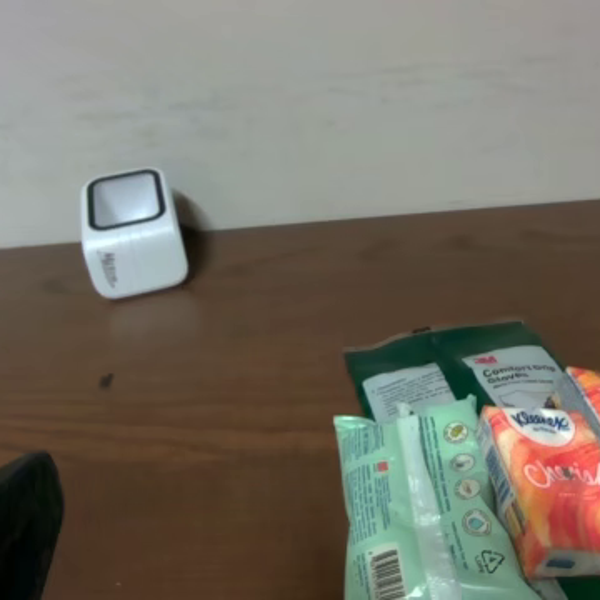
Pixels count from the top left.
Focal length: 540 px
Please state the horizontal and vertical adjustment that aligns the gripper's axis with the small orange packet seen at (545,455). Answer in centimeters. Right: 10 centimeters; down: 10 centimeters.
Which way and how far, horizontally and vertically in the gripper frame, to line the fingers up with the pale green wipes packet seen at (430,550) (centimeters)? Right: 5 centimeters; down: 13 centimeters.
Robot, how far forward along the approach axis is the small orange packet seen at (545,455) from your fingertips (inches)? About 5 inches.
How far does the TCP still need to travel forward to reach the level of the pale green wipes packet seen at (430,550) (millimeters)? About 95 millimeters.
